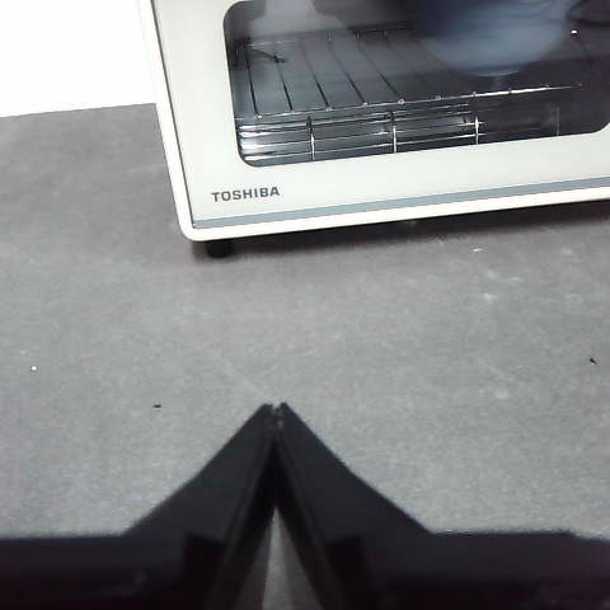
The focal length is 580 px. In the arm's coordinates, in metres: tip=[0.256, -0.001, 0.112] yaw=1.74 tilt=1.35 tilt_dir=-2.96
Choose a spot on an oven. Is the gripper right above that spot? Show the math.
Oven: pixel (310, 113)
Where the gripper would land: below the image
Offset right in the image ≈ 0.022 m
Offset up in the image ≈ 0.236 m
Image right, in the arm's axes = (cos(yaw), sin(yaw)) = (cos(1.74), sin(1.74)) = (-0.168, 0.986)
Image up, in the arm's axes = (-sin(yaw), cos(yaw)) = (-0.986, -0.168)
Move = offset right · image right + offset up · image up = 0.022 · (-0.168, 0.986) + 0.236 · (-0.986, -0.168) = (-0.236, -0.018) m
Goal = tip + move = (0.256, -0.001) + (-0.236, -0.018) = (0.020, -0.019) m
Distance to move = √((-0.236)² + (-0.018)²) = 0.237 m
Lined up (within 0.02 m)? 0.237 ≥ 0.02, so no
